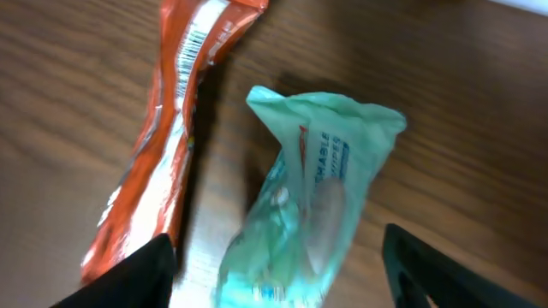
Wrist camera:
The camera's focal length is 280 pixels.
(1) you're the gripper. is the orange wrapper seen at (172, 145) less than 20 centimetres from your fingertips? Format: JSON
Solution: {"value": true}
(2) Is my end effector aligned on the teal packet seen at (317, 188) inside 4 centimetres? Format: JSON
Solution: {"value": true}
